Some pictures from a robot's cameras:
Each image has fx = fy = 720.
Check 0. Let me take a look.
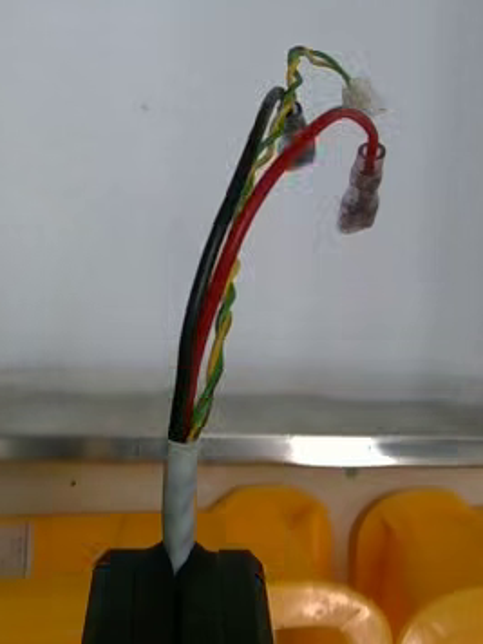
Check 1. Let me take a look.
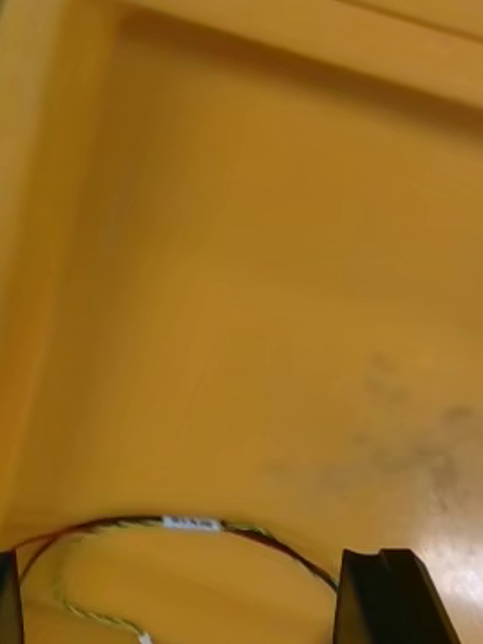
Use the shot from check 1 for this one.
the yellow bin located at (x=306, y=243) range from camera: 26.3 cm
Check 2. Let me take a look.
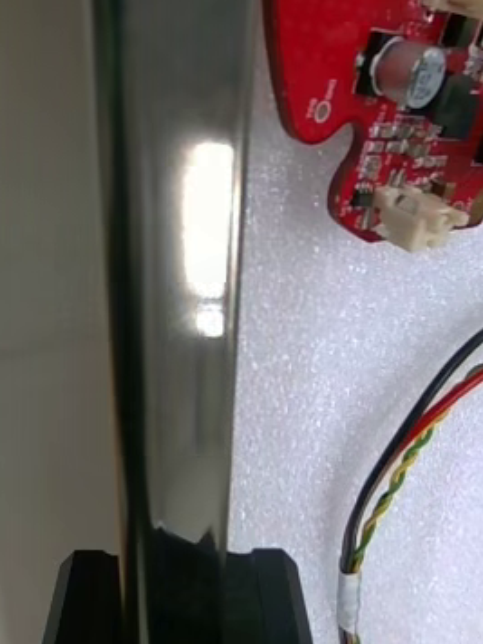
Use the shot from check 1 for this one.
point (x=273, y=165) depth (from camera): 25.2 cm
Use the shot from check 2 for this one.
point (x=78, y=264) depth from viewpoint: 12.1 cm
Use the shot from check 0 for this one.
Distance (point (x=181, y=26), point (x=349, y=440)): 15.5 cm
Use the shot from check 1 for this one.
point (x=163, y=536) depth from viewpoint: 31.9 cm
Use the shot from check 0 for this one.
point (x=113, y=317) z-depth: 26.2 cm
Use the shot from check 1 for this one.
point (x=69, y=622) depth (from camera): 34.0 cm
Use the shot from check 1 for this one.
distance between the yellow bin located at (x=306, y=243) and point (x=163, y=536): 14.4 cm
